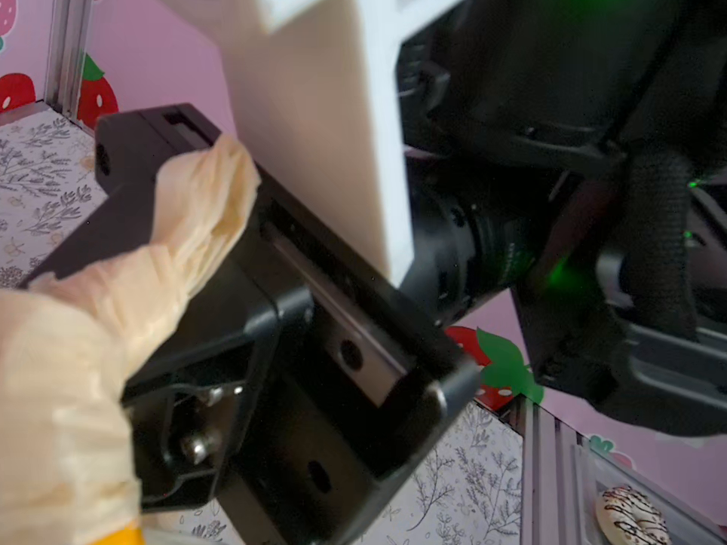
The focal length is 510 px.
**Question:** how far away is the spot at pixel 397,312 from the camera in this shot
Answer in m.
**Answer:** I'd say 0.100m.

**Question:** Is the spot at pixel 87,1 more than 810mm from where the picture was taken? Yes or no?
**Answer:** No.

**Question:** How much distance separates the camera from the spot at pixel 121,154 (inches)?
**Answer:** Close to 4.5in.

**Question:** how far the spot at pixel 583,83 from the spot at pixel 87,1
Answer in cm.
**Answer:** Looks like 66.4cm.

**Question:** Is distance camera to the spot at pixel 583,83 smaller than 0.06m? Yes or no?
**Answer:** No.

